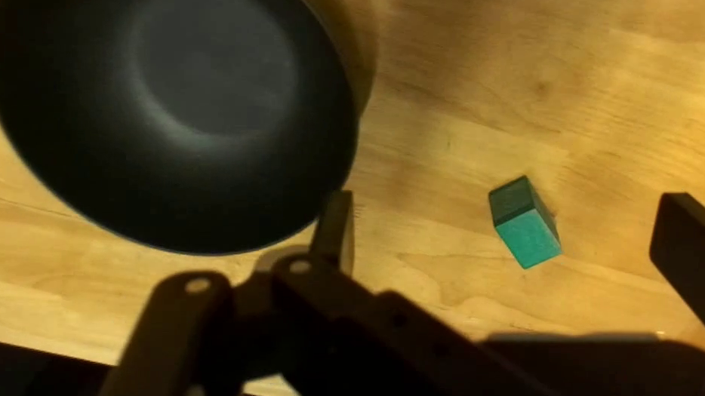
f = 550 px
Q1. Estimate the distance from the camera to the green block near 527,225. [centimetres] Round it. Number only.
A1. 31

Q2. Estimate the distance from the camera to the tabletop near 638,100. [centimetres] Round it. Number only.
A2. 30

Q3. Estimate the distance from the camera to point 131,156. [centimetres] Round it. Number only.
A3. 33

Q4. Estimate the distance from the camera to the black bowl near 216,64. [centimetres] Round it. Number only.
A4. 32

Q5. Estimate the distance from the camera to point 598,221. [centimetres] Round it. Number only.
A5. 34

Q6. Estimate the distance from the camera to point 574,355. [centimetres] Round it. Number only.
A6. 9

